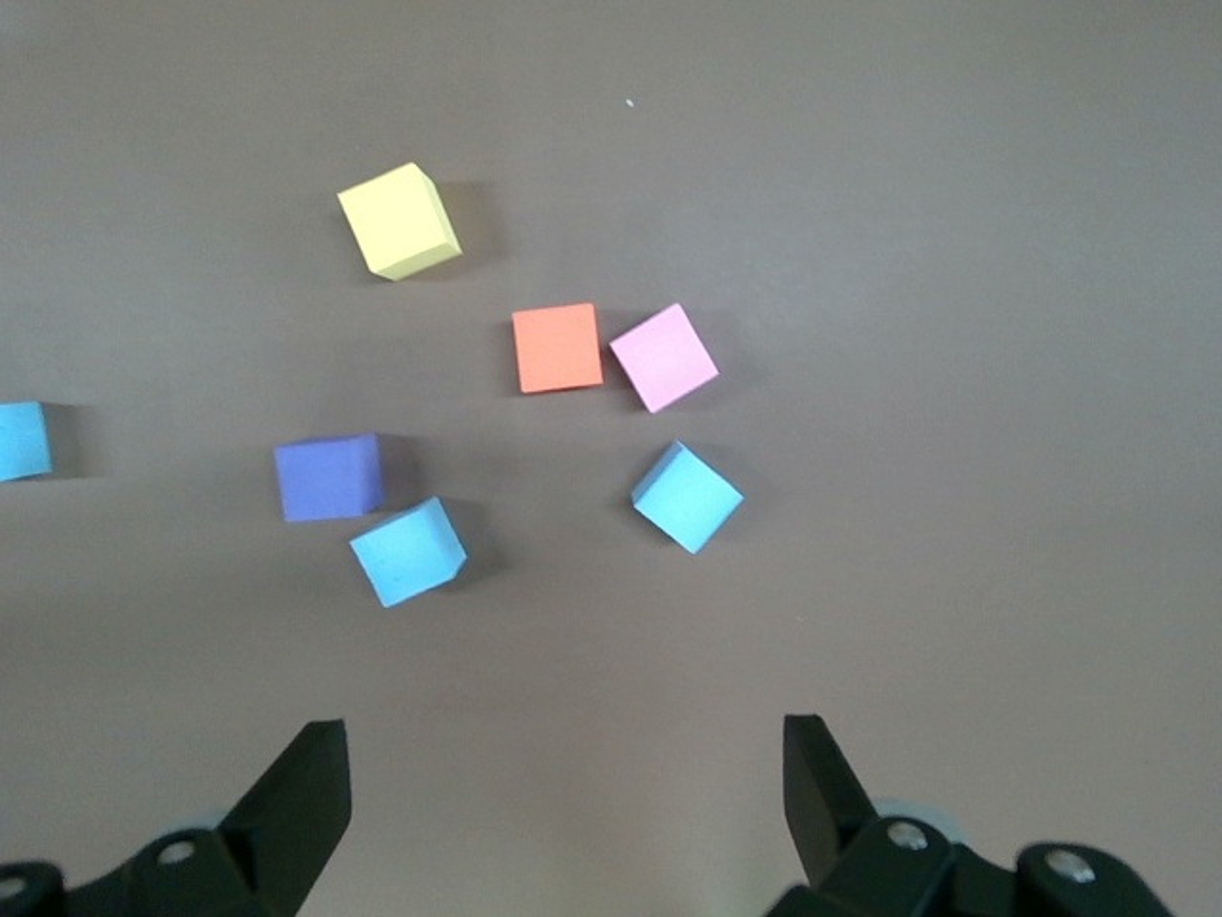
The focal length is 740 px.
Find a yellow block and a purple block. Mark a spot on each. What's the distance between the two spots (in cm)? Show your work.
Yellow block: pixel (396, 214), depth ≈ 53.4 cm
Purple block: pixel (329, 476), depth ≈ 56.2 cm
Difference across the image ≈ 19.9 cm
Depth difference = 56.2 - 53.4 = 2.8 cm
Distance = sqrt(difference across the image^2 + depth difference^2) = sqrt(19.9^2 + 2.8^2) = 20.1 cm
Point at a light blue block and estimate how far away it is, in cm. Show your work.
Pixel: (23, 425)
Edges: (25, 402), (25, 476)
Size in the image = 476 - 402 = 74 px
Physical size ≈ 6.0 cm
Depth = focal length * physical size / size in the image = 740 * 6.0 / 74 = 60.0 cm
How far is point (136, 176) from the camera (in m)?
0.587
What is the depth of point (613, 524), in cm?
63.2
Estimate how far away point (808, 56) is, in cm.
57.6
